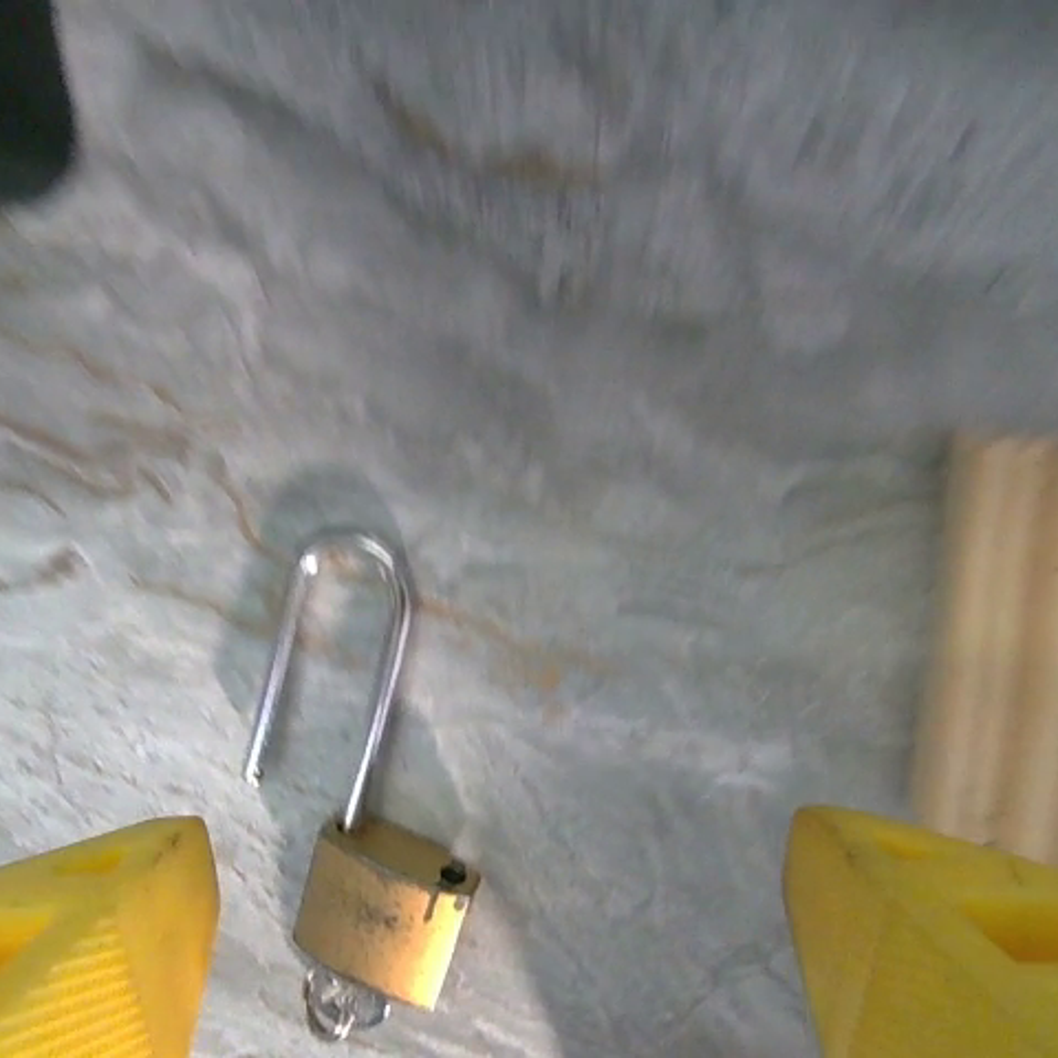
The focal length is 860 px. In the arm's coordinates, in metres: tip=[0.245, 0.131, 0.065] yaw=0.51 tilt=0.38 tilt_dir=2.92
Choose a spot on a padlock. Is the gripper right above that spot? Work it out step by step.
Padlock: pixel (384, 900)
Where the gripper would land: (591, 678)
Gap right in the picture ≈ -0.035 m
Gap up in the picture ≈ -0.041 m
Picture right, in the arm's axes = (cos(yaw), sin(yaw)) = (cos(0.51), sin(0.51)) = (0.873, 0.488)
Picture up, in the arm's axes = (-sin(yaw), cos(yaw)) = (-0.488, 0.873)
Move = gap right * picture right + gap up * picture up = -0.035 * (0.873, 0.488) + (-0.041) * (-0.488, 0.873) = (-0.011, -0.053) m
Target = tip + move = (0.245, 0.131) + (-0.011, -0.053) = (0.234, 0.078) m
Length of the move = sqrt((-0.011)^2 + (-0.053)^2) = 0.054 m
Lined up (within 0.02 m)? 0.054 >= 0.02, so no
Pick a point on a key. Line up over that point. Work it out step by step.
Key: pixel (336, 1010)
Where the gripper would land: (591, 678)
Gap right in the picture ≈ -0.049 m
Gap up in the picture ≈ -0.073 m
Picture right, in the arm's axes = (cos(yaw), sin(yaw)) = (cos(0.51), sin(0.51)) = (0.873, 0.488)
Picture up, in the arm's axes = (-sin(yaw), cos(yaw)) = (-0.488, 0.873)
Move = gap right * picture right + gap up * picture up = -0.049 * (0.873, 0.488) + (-0.073) * (-0.488, 0.873) = (-0.007, -0.088) m
Target = tip + move = (0.245, 0.131) + (-0.007, -0.088) = (0.238, 0.043) m
Length of the move = sqrt((-0.007)^2 + (-0.088)^2) = 0.088 m
Lined up before moving (within 0.02 m)? 0.088 >= 0.02, so no
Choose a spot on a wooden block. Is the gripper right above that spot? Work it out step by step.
Wooden block: pixel (1052, 662)
Where the gripper would land: (591, 678)
Gap right in the picture ≈ 0.065 m
Gap up in the picture ≈ 0.010 m
Picture right, in the arm's axes = (cos(yaw), sin(yaw)) = (cos(0.51), sin(0.51)) = (0.873, 0.488)
Picture up, in the arm's axes = (-sin(yaw), cos(yaw)) = (-0.488, 0.873)
Move = gap right * picture right + gap up * picture up = 0.065 * (0.873, 0.488) + 0.010 * (-0.488, 0.873) = (0.052, 0.040) m
Target = tip + move = (0.245, 0.131) + (0.052, 0.040) = (0.297, 0.171) m
Length of the move = sqrt(0.052^2 + 0.040^2) = 0.066 m
Lined up (within 0.02 m)? 0.066 >= 0.02, so no
